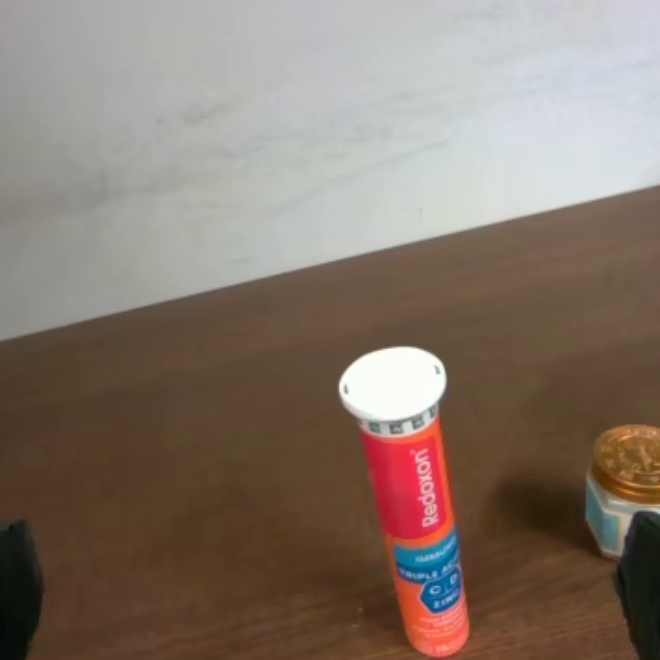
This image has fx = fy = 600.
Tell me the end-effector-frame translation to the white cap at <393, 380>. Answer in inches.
Move the gripper 0.7 in right, 0.8 in down and 3.4 in forward.

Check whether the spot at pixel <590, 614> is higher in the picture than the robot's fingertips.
No.

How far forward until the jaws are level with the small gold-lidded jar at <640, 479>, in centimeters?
Approx. 12.0 cm.

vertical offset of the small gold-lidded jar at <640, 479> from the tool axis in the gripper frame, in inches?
Go 3.4 in down.

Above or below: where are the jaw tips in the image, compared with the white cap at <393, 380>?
The jaw tips appear below the white cap at <393, 380> in the image.

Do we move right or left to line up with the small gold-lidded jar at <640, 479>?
Right, judging by the image.

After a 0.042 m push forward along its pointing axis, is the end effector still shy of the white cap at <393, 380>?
Yes

